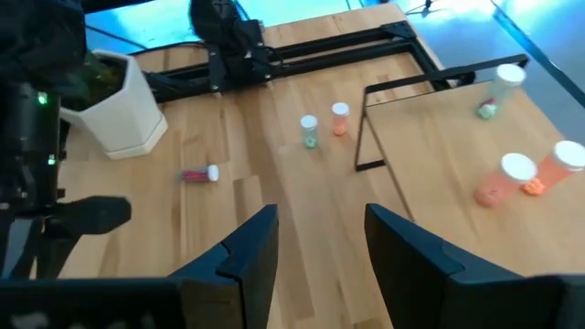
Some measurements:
[request] How far off is the red bottle located at (197,174) from whoever took this picture in centimetres? A rough figure will do.
[reply] The depth of the red bottle located at (197,174) is 49 centimetres.
[request] how far away is the orange bottle located at (341,121) from the camera in this shot
Answer in centimetres. A rough figure will do.
[reply] Seen from the camera, the orange bottle located at (341,121) lies at a depth of 50 centimetres.
[request] Find the depth of the green bottle located at (497,93). Answer in centimetres. A rough figure will do.
[reply] The camera sees the green bottle located at (497,93) at a depth of 32 centimetres.
